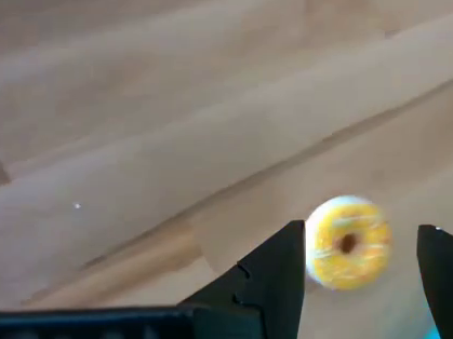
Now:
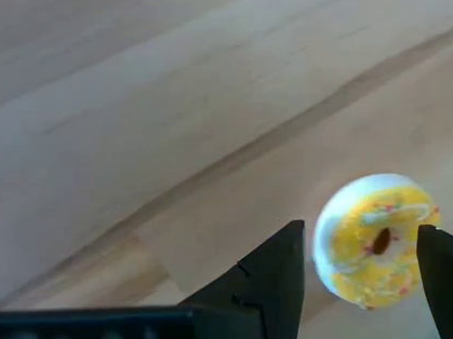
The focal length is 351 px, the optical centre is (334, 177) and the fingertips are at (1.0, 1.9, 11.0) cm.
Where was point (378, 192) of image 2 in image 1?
[344, 205]
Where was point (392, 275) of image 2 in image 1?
[354, 263]
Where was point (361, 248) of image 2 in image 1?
[332, 242]
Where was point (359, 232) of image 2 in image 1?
[330, 231]
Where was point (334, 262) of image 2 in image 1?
[314, 250]
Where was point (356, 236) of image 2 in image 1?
[328, 234]
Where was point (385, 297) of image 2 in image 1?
[348, 280]
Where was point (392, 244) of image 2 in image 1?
[356, 246]
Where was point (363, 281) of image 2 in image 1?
[333, 266]
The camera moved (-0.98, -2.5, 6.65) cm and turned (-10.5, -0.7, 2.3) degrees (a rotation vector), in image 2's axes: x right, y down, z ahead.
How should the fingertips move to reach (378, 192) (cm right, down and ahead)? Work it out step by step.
Same point in image 1: (344, 205)
Lens distortion: small
With the camera's turn undone = (344, 205) rotated by (10.5, 0.7, -2.3) degrees = (348, 140)
Disparity in y = 140 - 192 = -52 px
Pixels from centre = 140 - 177 = -37 px
Depth = (focal length × move down - pixels from centre × move ahead) / disparity = (351 × (-2.5) - (-37) × 6.65) / (-52) = (-877.5 - (-246.05)) / (-52) = -631.45 / (-52) = 12.1 cm
Right of the camera = (x - centre x) × depth / focal length = (378 - 334) × 12.1 / 351 = 1.5 cm
Down from the camera = (y - centre y) × depth / focal length = (192 - 177) × 12.1 / 351 = 0.5 cm
From the fingertips = (right, down, depth) - fingertips = (1.5, 0.5, 12.1) - (1.0, 1.9, 11.0) = (0.5, -1.4, 1.1) cm
Between the fingers? no
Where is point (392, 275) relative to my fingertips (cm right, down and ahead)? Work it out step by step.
Same point in image 1: (354, 263)
Lens distortion: small
With the camera's turn undone = (354, 263) rotated by (10.5, 0.7, -2.3) degrees = (360, 196)
Disparity in y = 196 - 275 = -79 px
Pixels from centre = 196 - 177 = 19 px
Depth = (focal length × move down - pixels from centre × move ahead) / disparity = (351 × (-2.5) - 19 × 6.65) / (-79) = (-877.5 - 126.35) / (-79) = -1003.85 / (-79) = 12.7 cm
Right of the camera = (x - centre x) × depth / focal length = (392 - 334) × 12.7 / 351 = 2.1 cm
Down from the camera = (y - centre y) × depth / focal length = (275 - 177) × 12.7 / 351 = 3.5 cm
From the fingertips = (right, down, depth) - fingertips = (2.1, 3.5, 12.7) - (1.0, 1.9, 11.0) = (1.1, 1.6, 1.7) cm
Between the fingers? no
